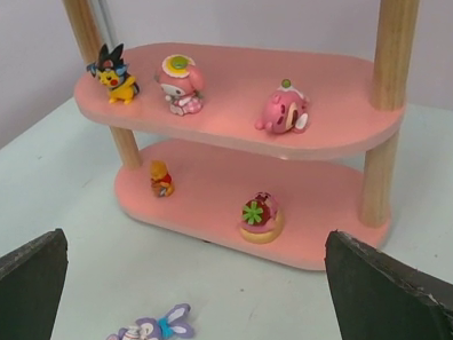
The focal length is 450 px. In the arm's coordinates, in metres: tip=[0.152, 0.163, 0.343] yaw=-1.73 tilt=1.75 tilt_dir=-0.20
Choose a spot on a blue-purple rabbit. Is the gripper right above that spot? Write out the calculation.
Blue-purple rabbit: at (148, 334)
Spot straight below the gripper: below the picture
Gap right in the picture ~ -0.115 m
Gap up in the picture ~ 0.162 m
Picture right, in the arm's axes = (cos(yaw), sin(yaw)) = (cos(-1.73), sin(-1.73)) = (-0.159, -0.987)
Picture up, in the arm's axes = (-sin(yaw), cos(yaw)) = (0.987, -0.159)
Move = gap right * picture right + gap up * picture up = -0.115 * (-0.159, -0.987) + 0.162 * (0.987, -0.159) = (0.178, 0.088) m
Target = tip + move = (0.152, 0.163) + (0.178, 0.088) = (0.330, 0.251) m
Length of the move = sqrt(0.178**2 + 0.088**2) = 0.199 m
Lined up (within 0.02 m)? 0.199 >= 0.02, so no
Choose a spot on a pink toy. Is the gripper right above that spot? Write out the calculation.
Pink toy: at (283, 111)
Spot straight below the gripper: below the picture
Gap right in the picture ~ 0.057 m
Gap up in the picture ~ 0.245 m
Picture right, in the arm's axes = (cos(yaw), sin(yaw)) = (cos(-1.73), sin(-1.73)) = (-0.159, -0.987)
Picture up, in the arm's axes = (-sin(yaw), cos(yaw)) = (0.987, -0.159)
Move = gap right * picture right + gap up * picture up = 0.057 * (-0.159, -0.987) + 0.245 * (0.987, -0.159) = (0.233, -0.095) m
Target = tip + move = (0.152, 0.163) + (0.233, -0.095) = (0.385, 0.068) m
Length of the move = sqrt(0.233**2 + (-0.095)**2) = 0.252 m
Lined up (within 0.02 m)? 0.252 >= 0.02, so no
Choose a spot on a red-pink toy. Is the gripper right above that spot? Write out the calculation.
Red-pink toy: at (263, 216)
Spot straight below the gripper: below the picture
Gap right in the picture ~ 0.026 m
Gap up in the picture ~ 0.265 m
Picture right, in the arm's axes = (cos(yaw), sin(yaw)) = (cos(-1.73), sin(-1.73)) = (-0.159, -0.987)
Picture up, in the arm's axes = (-sin(yaw), cos(yaw)) = (0.987, -0.159)
Move = gap right * picture right + gap up * picture up = 0.026 * (-0.159, -0.987) + 0.265 * (0.987, -0.159) = (0.257, -0.068) m
Target = tip + move = (0.152, 0.163) + (0.257, -0.068) = (0.409, 0.095) m
Length of the move = sqrt(0.257**2 + (-0.068)**2) = 0.266 m
Lined up (within 0.02 m)? 0.266 >= 0.02, so no
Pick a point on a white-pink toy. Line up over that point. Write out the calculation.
White-pink toy: at (183, 82)
Spot straight below the gripper: below the picture
Gap right in the picture ~ -0.031 m
Gap up in the picture ~ 0.302 m
Picture right, in the arm's axes = (cos(yaw), sin(yaw)) = (cos(-1.73), sin(-1.73)) = (-0.159, -0.987)
Picture up, in the arm's axes = (-sin(yaw), cos(yaw)) = (0.987, -0.159)
Move = gap right * picture right + gap up * picture up = -0.031 * (-0.159, -0.987) + 0.302 * (0.987, -0.159) = (0.303, -0.017) m
Target = tip + move = (0.152, 0.163) + (0.303, -0.017) = (0.455, 0.146) m
Length of the move = sqrt(0.303**2 + (-0.017)**2) = 0.303 m
Lined up before moving (within 0.02 m)? 0.303 >= 0.02, so no
